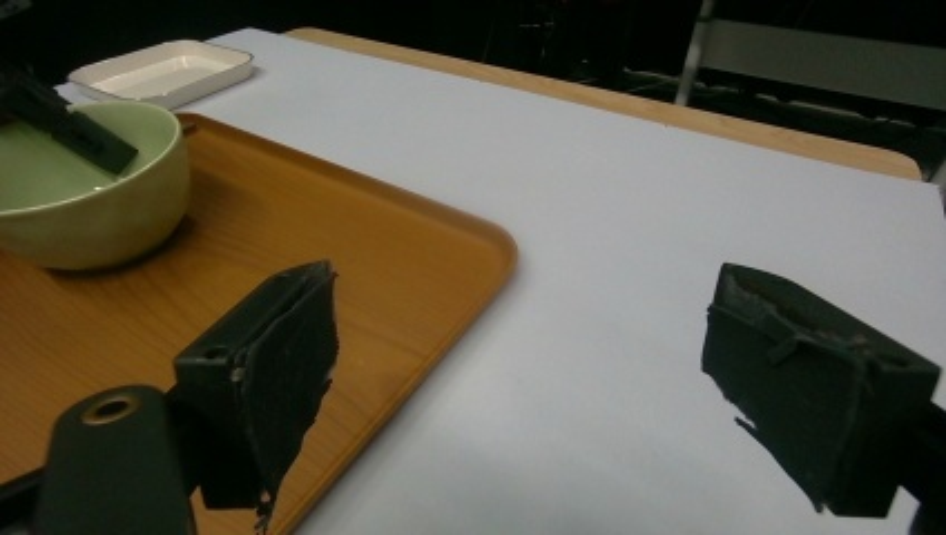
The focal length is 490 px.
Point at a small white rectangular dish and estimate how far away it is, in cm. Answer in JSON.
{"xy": [172, 72], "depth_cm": 55.9}
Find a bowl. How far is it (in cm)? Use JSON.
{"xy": [88, 217], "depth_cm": 25.6}
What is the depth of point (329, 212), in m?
0.34
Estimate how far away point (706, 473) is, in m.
0.20
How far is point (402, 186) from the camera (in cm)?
36.6
